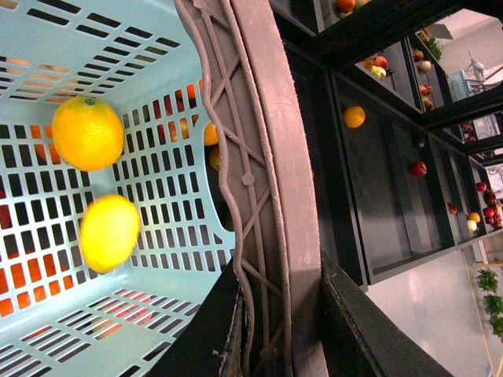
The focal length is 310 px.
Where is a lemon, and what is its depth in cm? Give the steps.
Position in the image: (108, 233)
Opposite edges: (90, 268), (125, 198)
Apparent span = √((125 − 90)² + (268 − 198)²) = 78 px
Physical span ≈ 7.7 cm
Depth = focal length × physical span / apparent span = 310 × 7.7 / 78 = 30.6 cm
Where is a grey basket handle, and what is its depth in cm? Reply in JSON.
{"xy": [270, 204], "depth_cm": 8.1}
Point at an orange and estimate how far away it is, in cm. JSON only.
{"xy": [87, 132], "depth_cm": 28.2}
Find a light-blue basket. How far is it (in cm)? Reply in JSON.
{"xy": [47, 47], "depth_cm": 22.8}
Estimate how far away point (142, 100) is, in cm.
32.5
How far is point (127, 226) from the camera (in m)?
0.318
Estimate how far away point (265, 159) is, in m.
0.080
